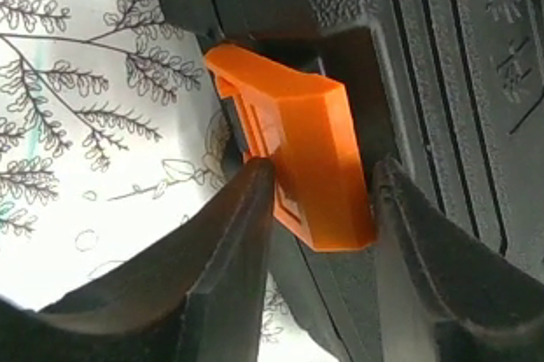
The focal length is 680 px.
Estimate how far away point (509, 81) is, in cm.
20.0
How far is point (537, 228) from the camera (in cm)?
22.0
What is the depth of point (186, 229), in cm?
10.0
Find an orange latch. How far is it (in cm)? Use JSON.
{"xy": [294, 114], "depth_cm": 13.1}
